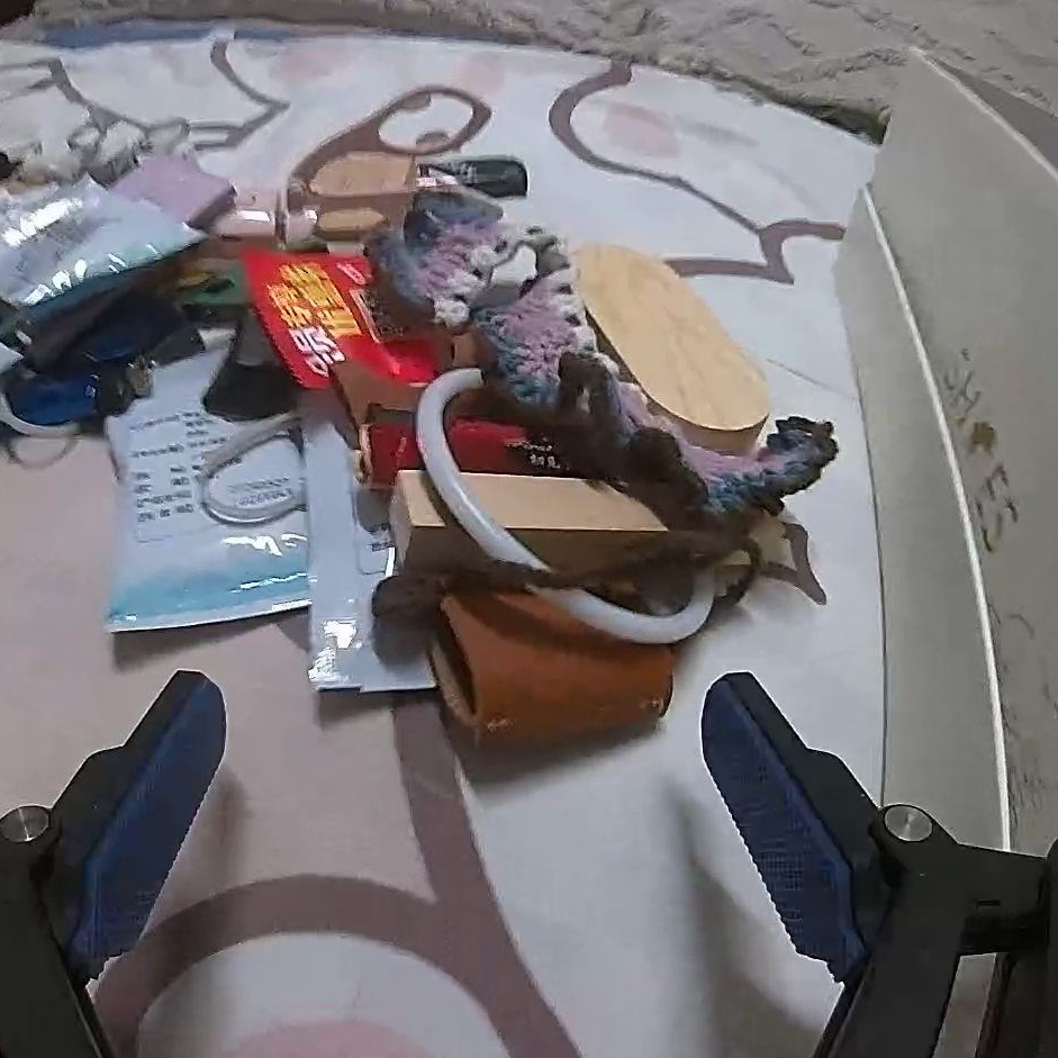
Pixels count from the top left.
### In a per-half count of items, which half's total, right or left, does the red packet @ (314, 307) add to?
Left.

### For the red packet @ (314, 307) to have a smaller x coordinate than the wooden block @ (651, 317), which way must the x-axis increase across the image: left or right?
Right.

